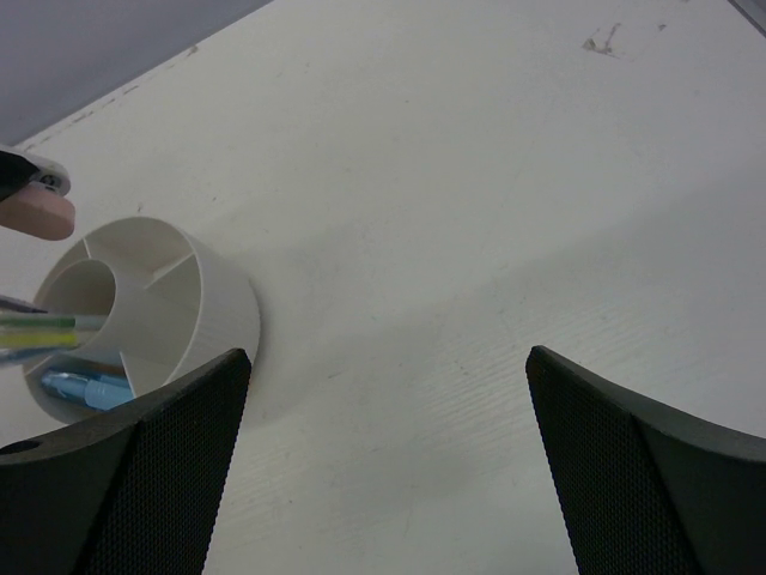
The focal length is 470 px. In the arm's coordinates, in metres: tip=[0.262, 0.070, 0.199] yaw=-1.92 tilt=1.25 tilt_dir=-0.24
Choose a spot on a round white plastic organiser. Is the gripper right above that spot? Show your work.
Round white plastic organiser: at (180, 306)
Going straight down, the gripper lands at: (474, 416)
Offset right in the image: about -0.192 m
Offset up in the image: about 0.073 m
Image right, in the arm's axes = (cos(yaw), sin(yaw)) = (cos(-1.92), sin(-1.92)) = (-0.342, -0.940)
Image up, in the arm's axes = (-sin(yaw), cos(yaw)) = (0.940, -0.342)
Move = offset right * image right + offset up * image up = -0.192 * (-0.342, -0.940) + 0.073 * (0.940, -0.342) = (0.134, 0.156) m
New position = tip + move = (0.262, 0.070) + (0.134, 0.156) = (0.396, 0.226) m
Distance to move = sqrt(0.134^2 + 0.156^2) = 0.206 m
Lined up (within 0.02 m)? 0.206 >= 0.02, so no
